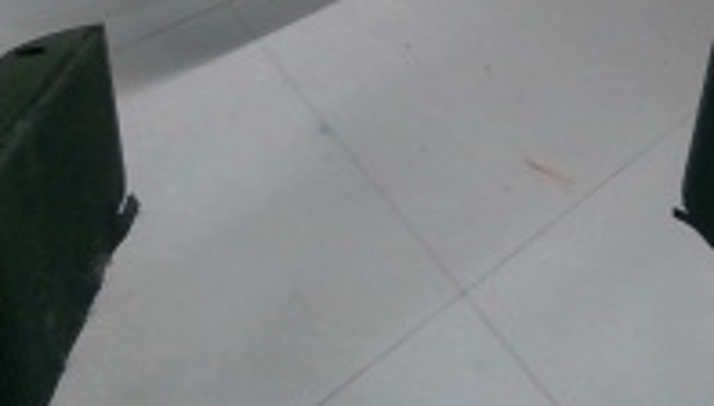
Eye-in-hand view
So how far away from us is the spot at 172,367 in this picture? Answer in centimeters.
15.4 centimeters
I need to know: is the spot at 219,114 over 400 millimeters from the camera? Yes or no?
no
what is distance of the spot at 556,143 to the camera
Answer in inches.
8.0 inches
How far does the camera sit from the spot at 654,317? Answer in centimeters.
18.6 centimeters
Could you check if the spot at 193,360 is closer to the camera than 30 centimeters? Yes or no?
yes
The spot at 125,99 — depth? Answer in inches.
7.0 inches
